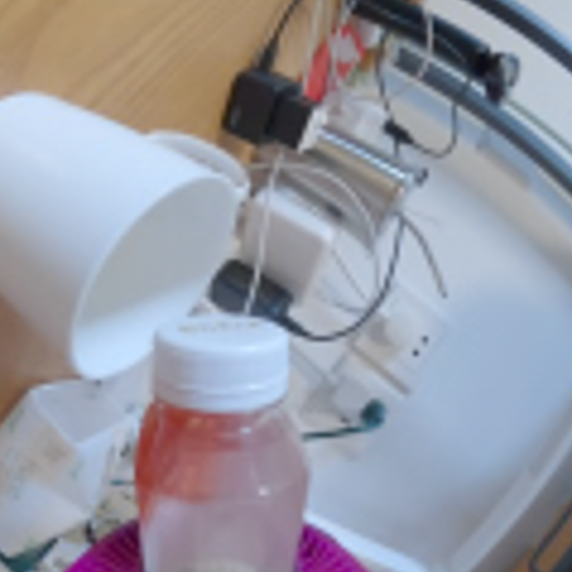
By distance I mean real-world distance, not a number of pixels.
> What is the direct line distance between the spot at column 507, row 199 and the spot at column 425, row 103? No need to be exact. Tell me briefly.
My estimate is 15 centimeters.
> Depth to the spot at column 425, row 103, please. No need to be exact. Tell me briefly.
Looks like 46 centimeters.
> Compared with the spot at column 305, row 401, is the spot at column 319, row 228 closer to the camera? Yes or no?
Yes.
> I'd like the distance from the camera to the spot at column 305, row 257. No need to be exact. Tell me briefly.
Close to 33 centimeters.
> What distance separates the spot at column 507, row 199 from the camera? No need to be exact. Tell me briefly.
Approximately 44 centimeters.
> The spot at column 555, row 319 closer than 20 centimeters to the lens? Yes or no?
No.
